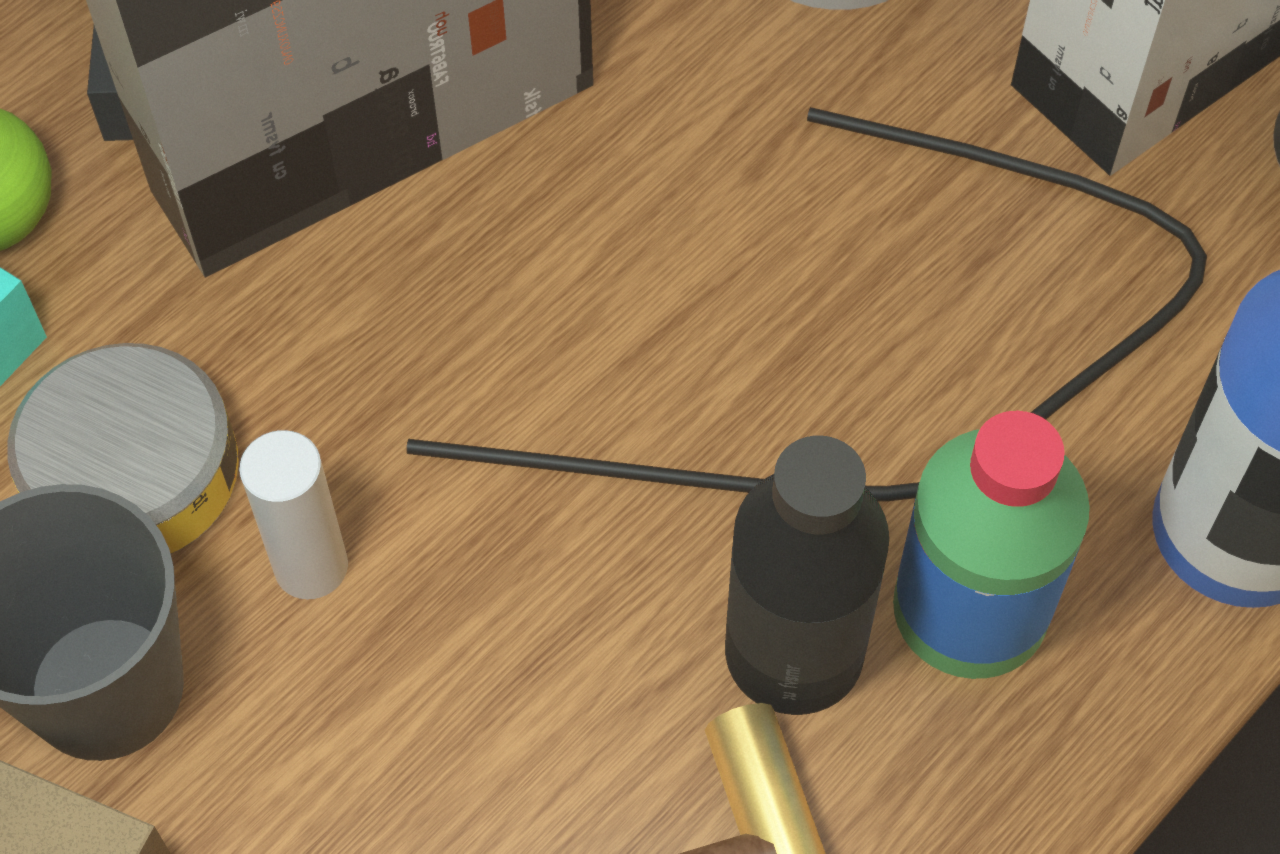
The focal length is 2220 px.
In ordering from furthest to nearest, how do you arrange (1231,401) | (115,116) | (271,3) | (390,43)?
(115,116) → (390,43) → (271,3) → (1231,401)

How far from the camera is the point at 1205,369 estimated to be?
2.980 feet

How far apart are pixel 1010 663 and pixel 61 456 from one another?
370mm

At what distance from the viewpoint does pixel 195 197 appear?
885mm

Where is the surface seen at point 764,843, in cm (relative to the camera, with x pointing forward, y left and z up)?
(78.5, -4.4, -14.8)

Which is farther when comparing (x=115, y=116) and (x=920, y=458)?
(x=115, y=116)

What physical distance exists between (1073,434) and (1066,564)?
0.427ft

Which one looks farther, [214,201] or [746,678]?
[214,201]

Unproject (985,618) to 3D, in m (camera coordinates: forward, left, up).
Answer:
(0.794, -0.124, -0.069)

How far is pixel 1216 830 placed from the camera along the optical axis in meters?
1.586

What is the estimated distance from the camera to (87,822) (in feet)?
2.529

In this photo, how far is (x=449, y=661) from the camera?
84.6 cm

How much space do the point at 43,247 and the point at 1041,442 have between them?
441mm

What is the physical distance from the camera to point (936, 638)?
32.41 inches

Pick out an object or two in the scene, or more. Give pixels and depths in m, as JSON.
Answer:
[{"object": "cylinder", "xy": [294, 513], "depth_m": 0.796}, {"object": "bottle", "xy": [990, 547], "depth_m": 0.760}]

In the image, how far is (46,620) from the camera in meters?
0.834

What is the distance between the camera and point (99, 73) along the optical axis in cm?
94.0

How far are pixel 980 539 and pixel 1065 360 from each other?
174 mm
